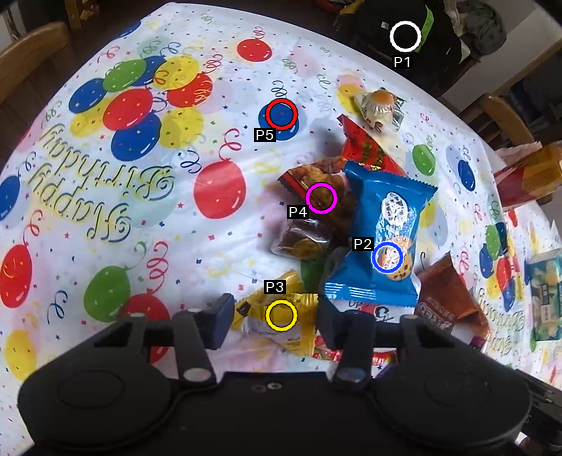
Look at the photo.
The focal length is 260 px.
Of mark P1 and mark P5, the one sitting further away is mark P1.
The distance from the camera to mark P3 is 5.7 in.
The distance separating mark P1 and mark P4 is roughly 65.8 in.
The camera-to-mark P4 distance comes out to 7.0 in.
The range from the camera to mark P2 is 5.5 in.
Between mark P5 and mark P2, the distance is 6.4 in.
